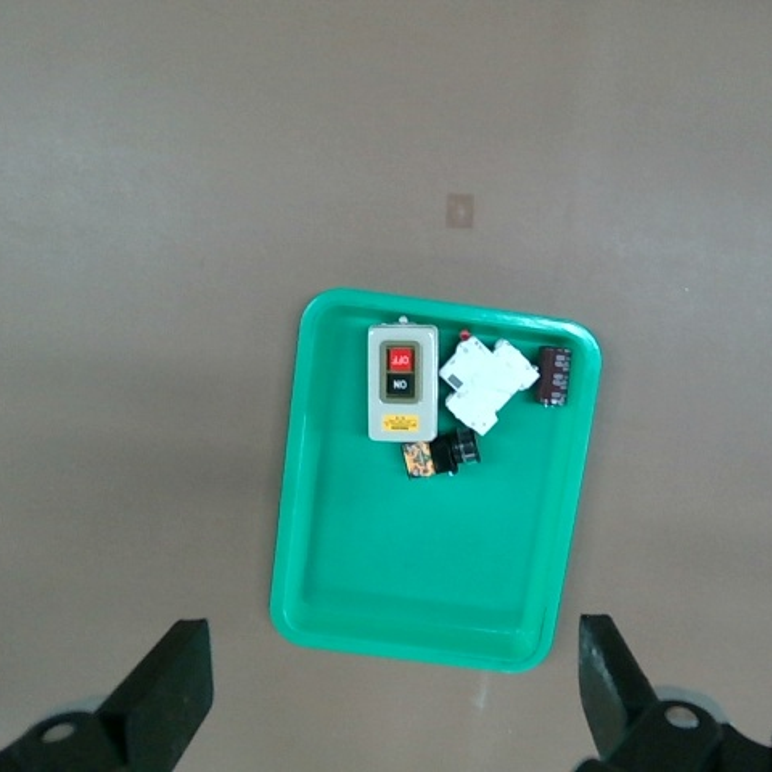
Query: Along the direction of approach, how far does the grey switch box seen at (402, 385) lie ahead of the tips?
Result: 14.2 inches
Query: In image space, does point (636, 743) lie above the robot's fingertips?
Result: no
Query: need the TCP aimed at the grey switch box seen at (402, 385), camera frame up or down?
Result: up
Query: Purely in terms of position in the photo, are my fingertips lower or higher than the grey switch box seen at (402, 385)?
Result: lower
